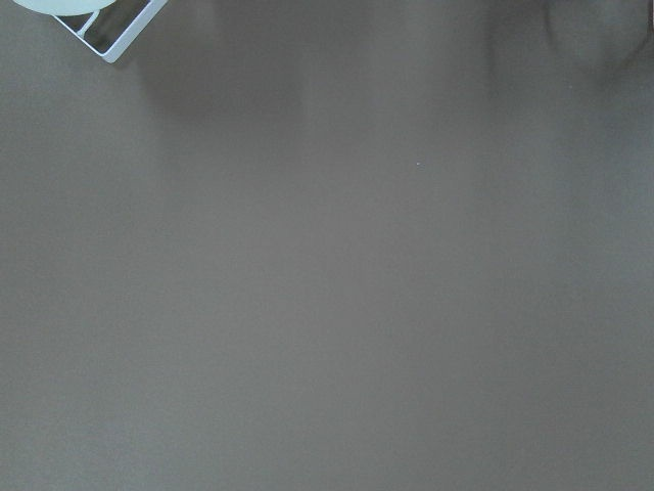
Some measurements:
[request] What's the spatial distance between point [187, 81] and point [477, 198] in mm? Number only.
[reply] 241
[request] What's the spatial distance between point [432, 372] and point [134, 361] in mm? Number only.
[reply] 228
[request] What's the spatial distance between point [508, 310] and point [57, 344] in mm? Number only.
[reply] 346
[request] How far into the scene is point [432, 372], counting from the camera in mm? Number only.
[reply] 364
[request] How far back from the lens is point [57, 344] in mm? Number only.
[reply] 363
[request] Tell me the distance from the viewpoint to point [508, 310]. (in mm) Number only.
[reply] 365
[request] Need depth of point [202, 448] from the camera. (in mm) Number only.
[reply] 362
